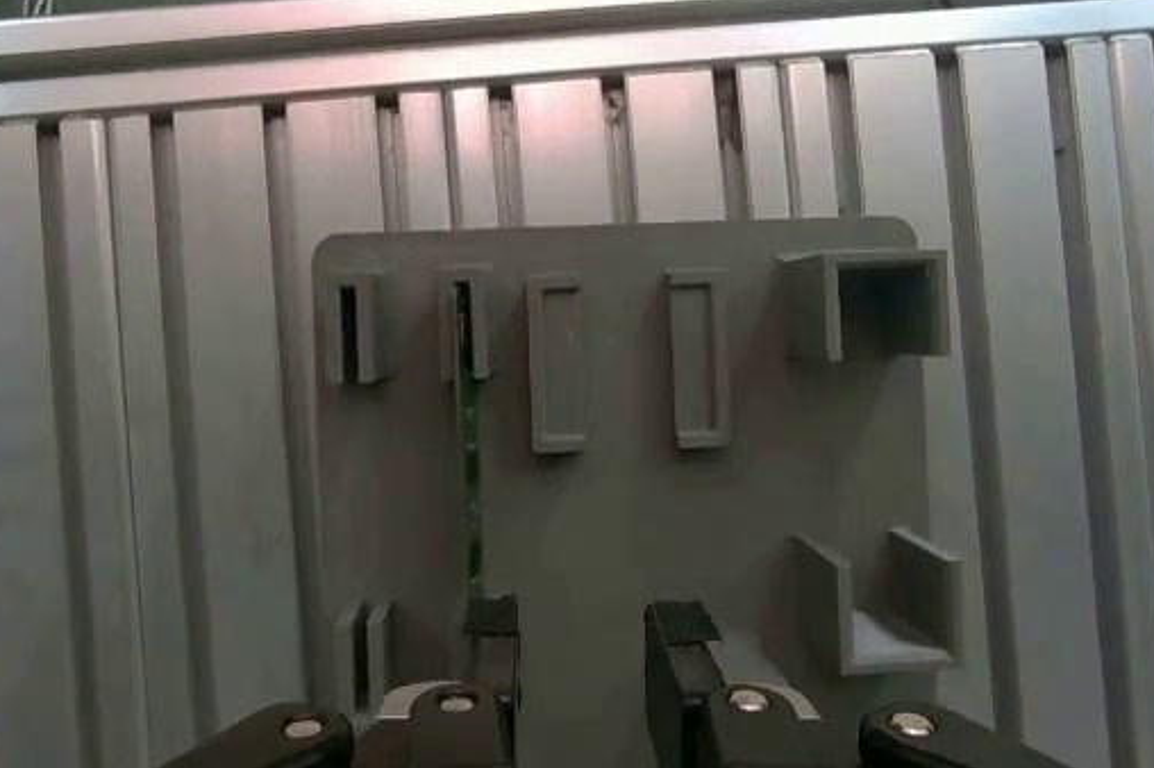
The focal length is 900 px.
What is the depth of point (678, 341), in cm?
29.8
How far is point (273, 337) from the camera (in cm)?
31.3
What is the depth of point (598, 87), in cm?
31.6
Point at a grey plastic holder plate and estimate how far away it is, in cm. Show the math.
Pixel: (669, 441)
Edge pixels: (319, 520), (925, 520)
Span in pixels = 925 − 319 = 606 px
Actual span ≈ 20.6 cm
Depth = focal length × actual span / span in pixels = 900 × 20.6 / 606 = 30.6 cm
